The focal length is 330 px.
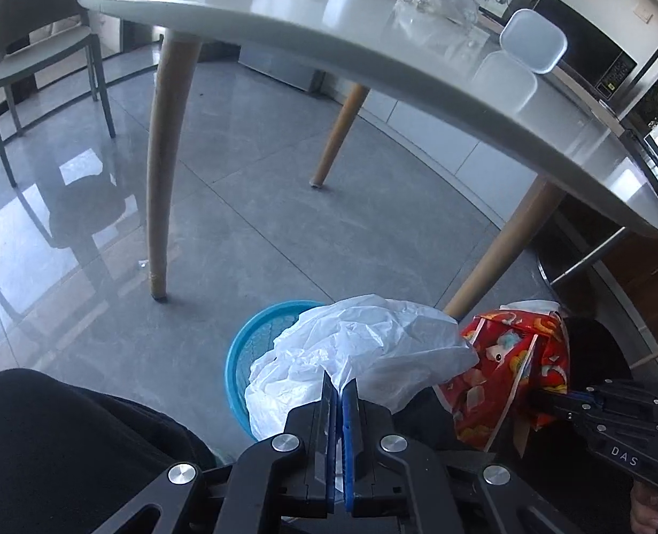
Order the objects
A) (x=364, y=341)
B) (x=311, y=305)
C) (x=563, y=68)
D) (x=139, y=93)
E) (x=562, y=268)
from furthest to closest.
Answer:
(x=562, y=268) → (x=139, y=93) → (x=563, y=68) → (x=311, y=305) → (x=364, y=341)

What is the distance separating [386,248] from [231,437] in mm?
725

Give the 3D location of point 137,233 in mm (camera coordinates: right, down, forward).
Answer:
(-548, -108, 825)

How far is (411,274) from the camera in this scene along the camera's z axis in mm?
1019

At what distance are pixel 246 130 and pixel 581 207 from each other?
1.703 meters

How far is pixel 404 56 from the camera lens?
3.34 inches

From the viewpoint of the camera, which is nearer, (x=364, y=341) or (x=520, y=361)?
(x=364, y=341)

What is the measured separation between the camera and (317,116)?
138.9 centimetres

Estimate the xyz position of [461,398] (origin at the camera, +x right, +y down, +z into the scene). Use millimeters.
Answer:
(96, 94, 211)

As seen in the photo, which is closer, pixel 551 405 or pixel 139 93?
pixel 551 405

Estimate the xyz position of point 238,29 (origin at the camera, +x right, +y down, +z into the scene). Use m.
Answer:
(-0.030, -0.080, 0.085)

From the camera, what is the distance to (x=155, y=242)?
0.559 metres

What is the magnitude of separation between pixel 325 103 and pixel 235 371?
1.399 m

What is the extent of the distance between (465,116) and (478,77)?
0.037m

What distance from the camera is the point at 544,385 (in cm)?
19.2

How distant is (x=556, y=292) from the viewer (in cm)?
119.4

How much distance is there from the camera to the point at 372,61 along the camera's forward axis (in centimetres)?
8.5

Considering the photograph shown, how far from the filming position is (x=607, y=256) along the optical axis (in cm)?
140.7

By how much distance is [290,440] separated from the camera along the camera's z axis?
0.077m

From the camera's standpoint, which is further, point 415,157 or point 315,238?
point 415,157

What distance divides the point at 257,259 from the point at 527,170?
105.1 centimetres

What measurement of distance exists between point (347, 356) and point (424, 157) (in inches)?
56.00

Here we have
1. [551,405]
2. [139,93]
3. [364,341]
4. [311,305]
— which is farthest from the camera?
[139,93]
